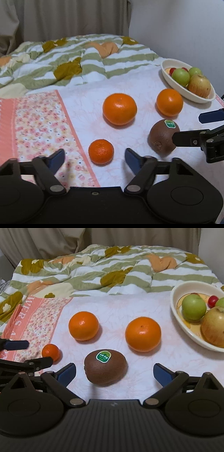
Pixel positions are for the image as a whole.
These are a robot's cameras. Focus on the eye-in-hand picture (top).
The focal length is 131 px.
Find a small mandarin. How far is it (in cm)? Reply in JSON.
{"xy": [101, 151], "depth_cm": 17.0}
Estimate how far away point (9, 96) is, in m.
0.502
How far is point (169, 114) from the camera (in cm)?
22.5
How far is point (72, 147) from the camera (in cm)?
20.2
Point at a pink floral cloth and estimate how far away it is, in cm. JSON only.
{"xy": [32, 132], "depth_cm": 21.5}
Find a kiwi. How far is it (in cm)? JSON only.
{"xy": [164, 137], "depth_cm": 17.4}
